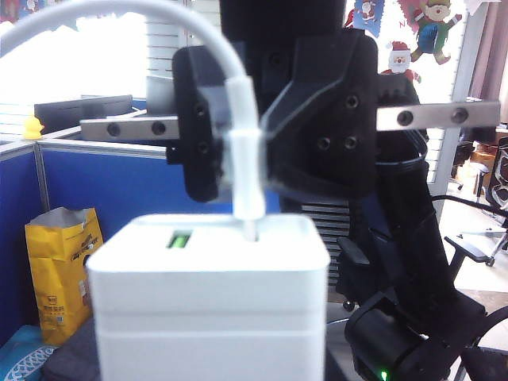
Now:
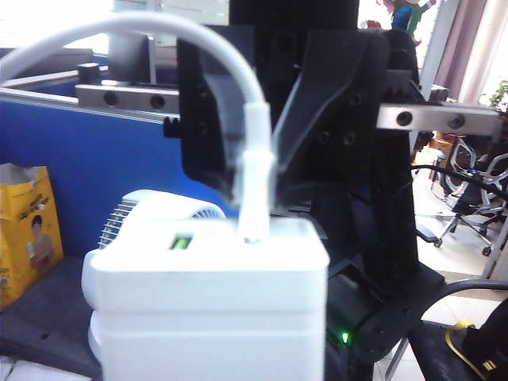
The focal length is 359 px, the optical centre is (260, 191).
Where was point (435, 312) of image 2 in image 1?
[493, 337]
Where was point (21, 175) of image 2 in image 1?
[73, 218]
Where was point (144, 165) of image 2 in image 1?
[183, 201]
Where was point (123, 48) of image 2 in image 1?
[159, 93]
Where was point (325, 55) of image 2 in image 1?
moved
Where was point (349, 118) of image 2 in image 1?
moved
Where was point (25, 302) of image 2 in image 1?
[78, 339]
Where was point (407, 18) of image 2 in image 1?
[433, 36]
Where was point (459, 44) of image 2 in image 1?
[492, 55]
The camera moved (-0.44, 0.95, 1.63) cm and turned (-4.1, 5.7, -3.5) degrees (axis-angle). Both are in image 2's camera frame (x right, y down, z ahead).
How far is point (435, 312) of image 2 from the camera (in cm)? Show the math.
Same point in image 1: (493, 337)
Lens distortion: small
Without the rotation = (493, 337) rotated by (4.1, -5.7, 3.5) degrees = (432, 313)
Shift in x = 432 - 435 = -3 px, too small to triangulate
Estimated depth: about 197.9 cm
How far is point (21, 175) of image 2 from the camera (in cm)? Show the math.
Same point in image 1: (73, 218)
Lens distortion: small
Without the rotation = (73, 218) rotated by (4.1, -5.7, 3.5) degrees = (25, 180)
Shift in y = 180 - 175 = 5 px, too small to triangulate
Estimated depth: about 79.4 cm
